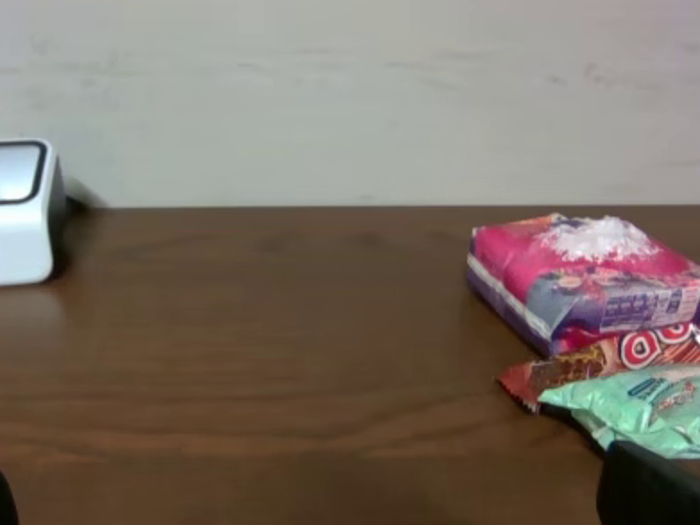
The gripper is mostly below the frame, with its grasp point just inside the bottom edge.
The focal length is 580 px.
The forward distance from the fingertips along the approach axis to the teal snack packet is 18 cm.
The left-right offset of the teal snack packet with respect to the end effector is 21 cm to the right.
